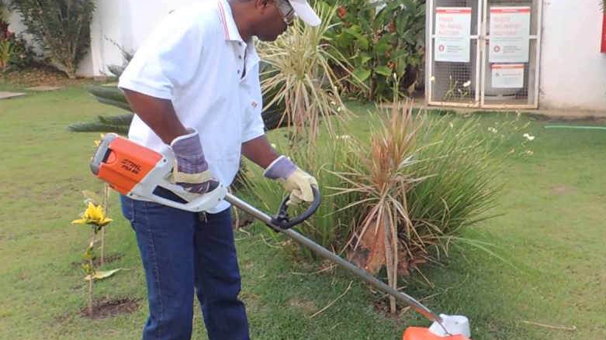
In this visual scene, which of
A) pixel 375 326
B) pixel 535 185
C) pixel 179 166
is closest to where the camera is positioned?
pixel 179 166

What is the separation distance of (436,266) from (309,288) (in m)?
0.75

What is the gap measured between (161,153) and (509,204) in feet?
12.9

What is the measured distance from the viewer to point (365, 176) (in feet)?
12.9

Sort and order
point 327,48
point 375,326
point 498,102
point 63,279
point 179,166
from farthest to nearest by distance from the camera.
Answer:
point 498,102 → point 327,48 → point 63,279 → point 375,326 → point 179,166

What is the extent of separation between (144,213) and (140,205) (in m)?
0.03

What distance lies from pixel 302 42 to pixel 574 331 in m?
2.31

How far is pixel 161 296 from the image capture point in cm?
264

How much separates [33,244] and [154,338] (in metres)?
2.83

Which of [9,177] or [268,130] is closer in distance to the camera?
[268,130]

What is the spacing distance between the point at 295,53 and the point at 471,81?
677 cm

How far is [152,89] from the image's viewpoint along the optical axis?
244 cm

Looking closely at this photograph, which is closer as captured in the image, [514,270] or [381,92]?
[514,270]

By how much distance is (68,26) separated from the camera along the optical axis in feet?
49.4

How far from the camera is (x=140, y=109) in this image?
2.47 meters

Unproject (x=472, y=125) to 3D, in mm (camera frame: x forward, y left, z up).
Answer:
(4858, -1081, 288)

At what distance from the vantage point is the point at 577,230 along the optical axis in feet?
17.0

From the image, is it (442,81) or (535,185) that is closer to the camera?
(535,185)

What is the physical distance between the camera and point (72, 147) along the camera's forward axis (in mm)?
8625

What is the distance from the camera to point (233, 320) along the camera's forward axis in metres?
2.96

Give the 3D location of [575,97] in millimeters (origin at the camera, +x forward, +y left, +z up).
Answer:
(10629, -3828, 1016)

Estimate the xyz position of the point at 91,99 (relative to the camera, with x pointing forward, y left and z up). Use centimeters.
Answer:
(1312, 355, 118)

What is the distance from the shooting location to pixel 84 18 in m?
15.1
